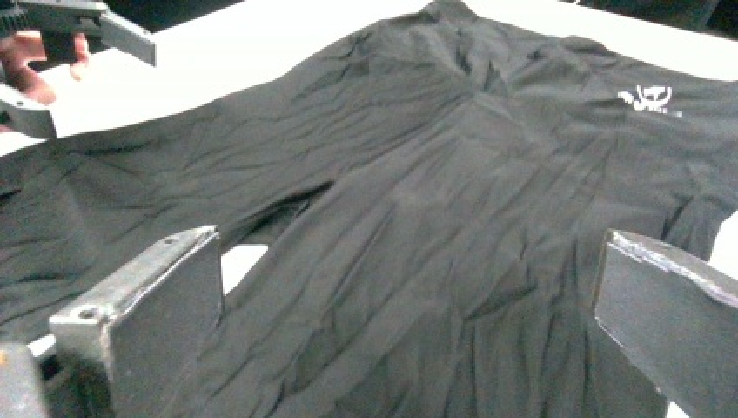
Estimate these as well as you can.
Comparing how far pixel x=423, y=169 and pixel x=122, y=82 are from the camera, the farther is pixel x=122, y=82.
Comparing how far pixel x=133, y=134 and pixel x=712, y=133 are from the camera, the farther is pixel x=133, y=134.
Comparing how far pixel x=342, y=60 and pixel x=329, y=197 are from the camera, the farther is pixel x=342, y=60.
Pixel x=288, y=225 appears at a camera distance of 230 millimeters.
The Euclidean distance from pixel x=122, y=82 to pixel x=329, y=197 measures 307 millimeters.
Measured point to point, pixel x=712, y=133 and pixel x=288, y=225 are 290 millimeters apart.
